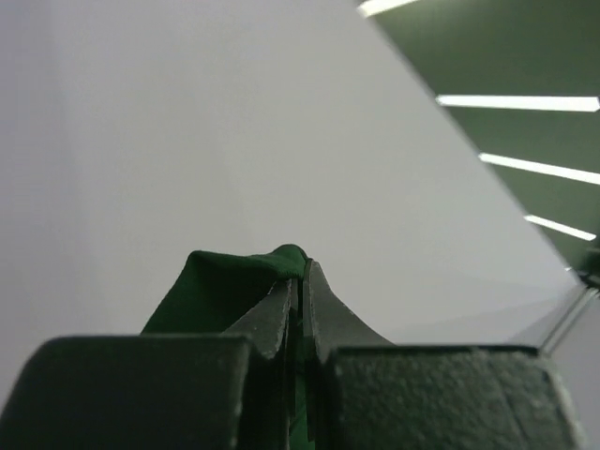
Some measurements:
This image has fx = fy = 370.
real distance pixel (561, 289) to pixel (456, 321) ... 34.9 cm
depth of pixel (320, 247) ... 53.9 cm
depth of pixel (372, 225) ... 57.7 cm
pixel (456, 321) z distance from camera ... 74.1 cm
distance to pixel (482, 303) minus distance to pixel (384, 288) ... 13.6 cm
